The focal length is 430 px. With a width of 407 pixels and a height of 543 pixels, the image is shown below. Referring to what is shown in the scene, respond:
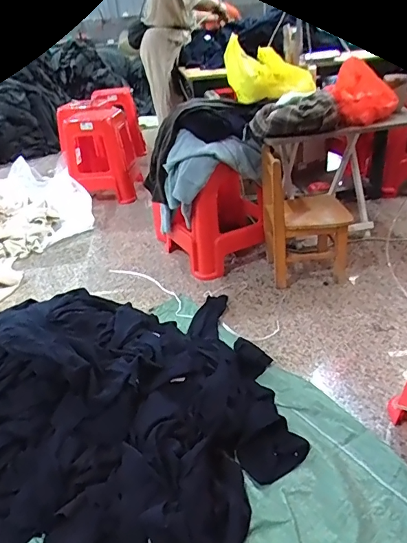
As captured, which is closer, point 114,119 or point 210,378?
point 210,378

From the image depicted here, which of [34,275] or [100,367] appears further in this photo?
[34,275]

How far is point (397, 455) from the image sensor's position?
3.249 ft

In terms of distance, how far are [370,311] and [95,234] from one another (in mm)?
1390

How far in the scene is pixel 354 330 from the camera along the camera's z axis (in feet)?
4.608

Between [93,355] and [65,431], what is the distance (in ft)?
0.583

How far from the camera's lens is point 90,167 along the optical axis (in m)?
2.579

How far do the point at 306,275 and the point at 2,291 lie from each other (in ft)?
4.055

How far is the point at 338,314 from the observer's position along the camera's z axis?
1.483m

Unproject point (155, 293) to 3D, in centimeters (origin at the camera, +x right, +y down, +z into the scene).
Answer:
(-19.3, 8.6, 171.7)

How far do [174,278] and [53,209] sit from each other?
39.84 inches

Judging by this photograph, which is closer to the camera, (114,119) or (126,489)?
(126,489)

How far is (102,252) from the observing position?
6.670ft

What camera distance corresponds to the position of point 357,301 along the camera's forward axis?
154.4cm

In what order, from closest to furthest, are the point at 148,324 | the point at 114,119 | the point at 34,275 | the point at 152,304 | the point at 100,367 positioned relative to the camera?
the point at 100,367, the point at 148,324, the point at 152,304, the point at 34,275, the point at 114,119

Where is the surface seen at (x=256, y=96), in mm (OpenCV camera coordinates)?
(210, -700, 1722)

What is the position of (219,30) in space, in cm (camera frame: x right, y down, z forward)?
(8.6, -127.9, 228.4)

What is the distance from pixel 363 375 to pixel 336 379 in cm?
7.9

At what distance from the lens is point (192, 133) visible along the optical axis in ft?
5.135

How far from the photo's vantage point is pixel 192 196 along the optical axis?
63.57 inches

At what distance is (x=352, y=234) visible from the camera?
6.431 feet

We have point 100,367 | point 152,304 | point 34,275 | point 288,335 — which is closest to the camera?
point 100,367

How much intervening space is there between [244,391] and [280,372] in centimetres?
15.6
